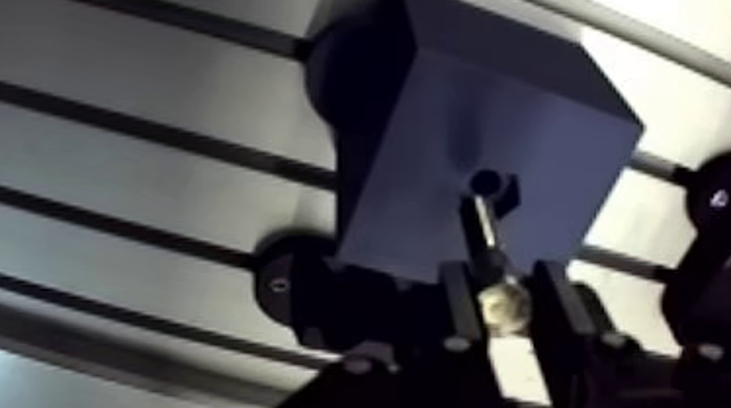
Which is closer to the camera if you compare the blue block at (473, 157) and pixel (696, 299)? The blue block at (473, 157), I think.
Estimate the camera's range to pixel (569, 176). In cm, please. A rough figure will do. The depth is 22 cm.
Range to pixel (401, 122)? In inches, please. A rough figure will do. Depth: 8 in.
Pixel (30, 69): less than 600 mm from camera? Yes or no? Yes.
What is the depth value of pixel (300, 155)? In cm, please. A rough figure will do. Around 30 cm.
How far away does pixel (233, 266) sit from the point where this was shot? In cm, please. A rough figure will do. The camera is 33 cm from pixel (233, 266).
